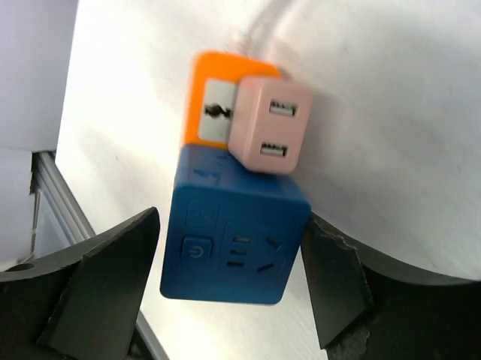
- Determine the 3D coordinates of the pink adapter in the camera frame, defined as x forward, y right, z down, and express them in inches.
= (4.9, 0.5, -1.3)
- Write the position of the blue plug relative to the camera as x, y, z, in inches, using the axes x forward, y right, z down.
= (4.8, 0.0, 0.6)
